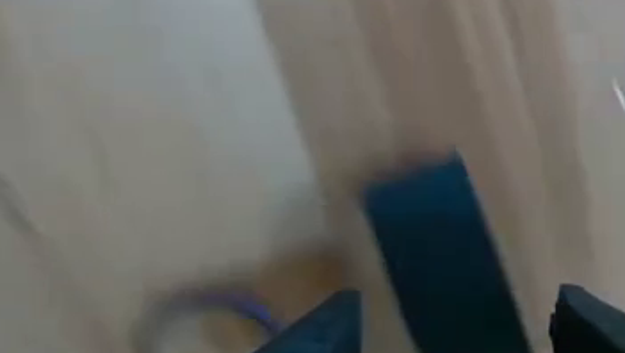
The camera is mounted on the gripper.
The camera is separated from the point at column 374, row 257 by 118 millimeters.
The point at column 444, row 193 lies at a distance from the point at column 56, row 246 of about 77 millimeters.
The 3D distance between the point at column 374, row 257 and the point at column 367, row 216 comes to 16 millimeters.
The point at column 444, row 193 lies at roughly 102 millimeters from the camera.
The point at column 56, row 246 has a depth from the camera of 122 millimeters.
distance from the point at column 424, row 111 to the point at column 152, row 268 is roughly 63 millimeters
